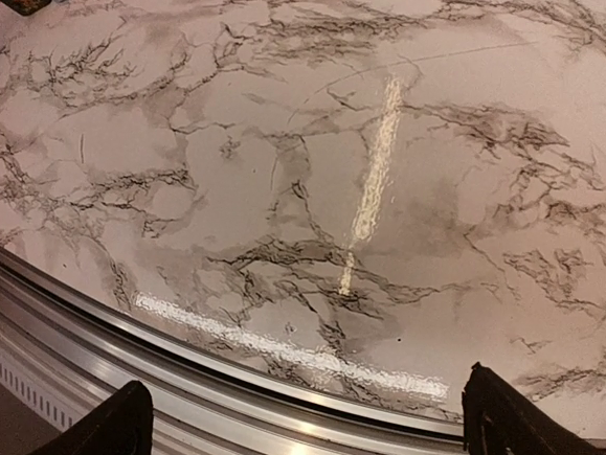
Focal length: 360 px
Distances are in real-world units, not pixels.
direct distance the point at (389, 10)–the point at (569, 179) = 186 millimeters.
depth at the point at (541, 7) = 220 millimeters.
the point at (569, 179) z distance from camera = 210 millimeters.
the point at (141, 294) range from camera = 259 millimeters.
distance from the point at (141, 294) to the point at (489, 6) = 361 millimeters.
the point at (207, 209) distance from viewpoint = 254 millimeters.
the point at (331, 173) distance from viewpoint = 241 millimeters.
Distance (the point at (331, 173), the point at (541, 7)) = 237 millimeters.
